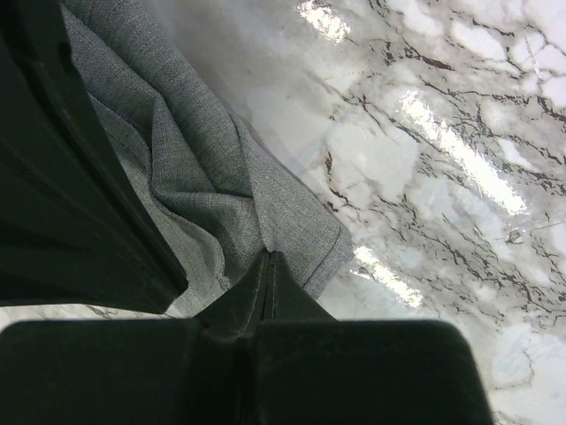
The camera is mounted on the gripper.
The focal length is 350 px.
Prompt: How far is the surface at (x=332, y=224) from where the picture was taken, in mm?
Response: Around 164 millimetres

Prompt: From the camera's viewpoint, is the surface at (x=271, y=187) closer in than the surface at (x=135, y=291)? True or false?
Response: False

Prompt: How much distance separates the camera from the surface at (x=290, y=169), in mm?
Response: Around 163 millimetres

Prompt: How far off is the surface at (x=277, y=149) from the surface at (x=489, y=201), in mm?
Response: Around 99 millimetres

Prompt: Let me check the distance from the surface at (x=271, y=187) to the surface at (x=290, y=169). I need it in mm.
Response: Around 17 millimetres

